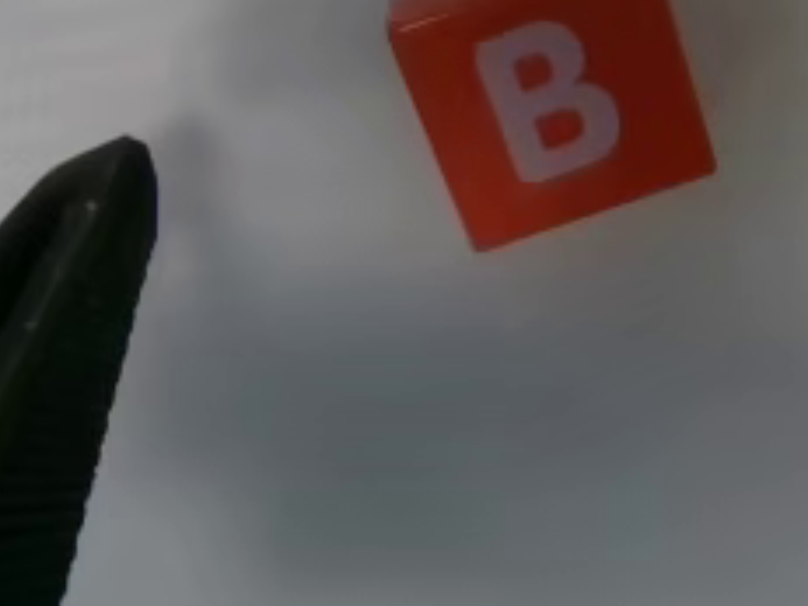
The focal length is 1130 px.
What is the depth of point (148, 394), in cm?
15.6
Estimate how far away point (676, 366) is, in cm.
15.8
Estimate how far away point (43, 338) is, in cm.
9.3
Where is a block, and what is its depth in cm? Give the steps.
Pixel: (540, 47)
Edge pixels: (425, 124), (677, 40)
Apparent size = √((677 - 425)² + (124 - 40)²) = 266 px
Actual size ≈ 2.9 cm
Distance from the camera = focal length · actual size / apparent size = 1130 · 2.9 / 266 = 12.3 cm
